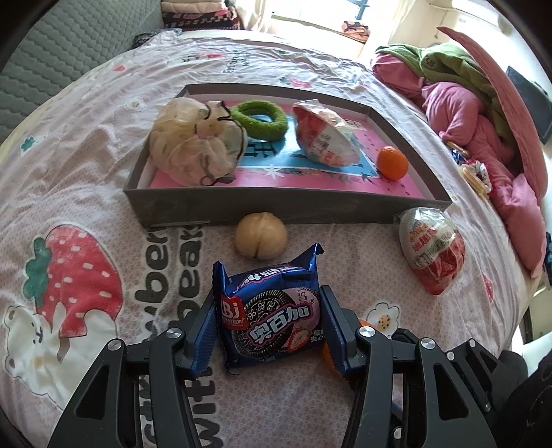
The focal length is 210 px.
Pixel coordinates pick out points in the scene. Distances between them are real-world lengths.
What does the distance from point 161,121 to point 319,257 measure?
6.61 inches

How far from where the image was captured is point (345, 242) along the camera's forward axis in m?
0.159

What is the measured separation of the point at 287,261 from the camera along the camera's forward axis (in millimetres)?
143

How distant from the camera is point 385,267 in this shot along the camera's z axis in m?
0.154

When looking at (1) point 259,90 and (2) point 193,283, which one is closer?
(2) point 193,283

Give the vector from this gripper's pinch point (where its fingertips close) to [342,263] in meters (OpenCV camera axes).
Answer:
(0.051, -0.015, 0.019)

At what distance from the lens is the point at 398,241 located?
17.1cm

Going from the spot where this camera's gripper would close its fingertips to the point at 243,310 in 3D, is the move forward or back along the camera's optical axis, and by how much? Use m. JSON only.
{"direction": "back", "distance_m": 0.035}

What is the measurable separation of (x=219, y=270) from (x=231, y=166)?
9.4 centimetres

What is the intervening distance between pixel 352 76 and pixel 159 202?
0.698m

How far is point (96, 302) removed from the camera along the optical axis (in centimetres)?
9.6

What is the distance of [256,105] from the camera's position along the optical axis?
226 mm

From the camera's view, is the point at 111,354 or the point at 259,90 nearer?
the point at 111,354

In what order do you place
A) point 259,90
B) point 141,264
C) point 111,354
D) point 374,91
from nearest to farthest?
point 111,354
point 141,264
point 259,90
point 374,91

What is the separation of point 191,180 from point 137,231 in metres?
0.056

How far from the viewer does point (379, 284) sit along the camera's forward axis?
0.148 metres

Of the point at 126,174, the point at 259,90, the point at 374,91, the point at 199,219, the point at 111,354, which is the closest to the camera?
the point at 111,354

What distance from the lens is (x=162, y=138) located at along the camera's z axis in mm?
141

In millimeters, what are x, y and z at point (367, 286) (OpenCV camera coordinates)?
(71, 37, 145)

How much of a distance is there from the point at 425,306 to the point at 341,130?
17.2 cm

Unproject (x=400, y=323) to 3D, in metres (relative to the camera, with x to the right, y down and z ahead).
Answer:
(0.099, 0.068, 0.134)

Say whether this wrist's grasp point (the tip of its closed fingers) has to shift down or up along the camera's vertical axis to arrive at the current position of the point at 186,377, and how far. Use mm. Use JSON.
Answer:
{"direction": "down", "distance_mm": 17}

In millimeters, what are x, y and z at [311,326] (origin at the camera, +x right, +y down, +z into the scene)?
(21, 49, 107)

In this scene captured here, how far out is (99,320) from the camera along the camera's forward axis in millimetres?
93

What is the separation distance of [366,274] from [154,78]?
18.47 inches

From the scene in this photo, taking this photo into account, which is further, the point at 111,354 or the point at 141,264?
the point at 141,264

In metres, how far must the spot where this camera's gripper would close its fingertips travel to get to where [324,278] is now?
0.038
